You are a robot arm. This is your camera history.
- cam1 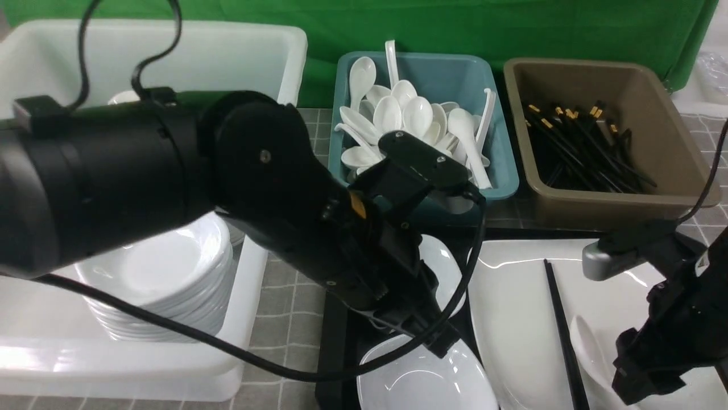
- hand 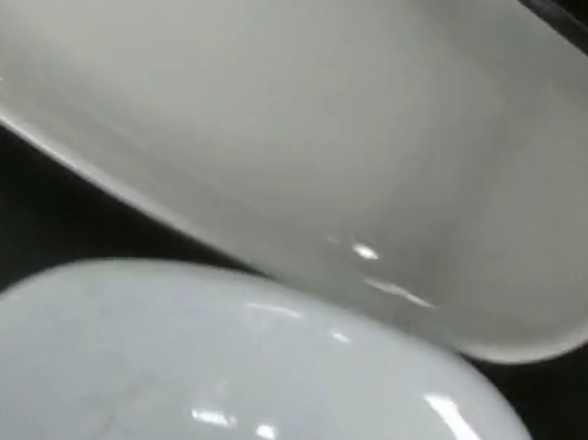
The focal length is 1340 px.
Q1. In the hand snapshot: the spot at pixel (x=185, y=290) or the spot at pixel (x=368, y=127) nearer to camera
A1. The spot at pixel (x=185, y=290).

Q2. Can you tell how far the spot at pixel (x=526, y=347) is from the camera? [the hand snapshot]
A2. 27.0 cm.

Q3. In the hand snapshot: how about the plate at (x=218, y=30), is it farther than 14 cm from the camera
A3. Yes.

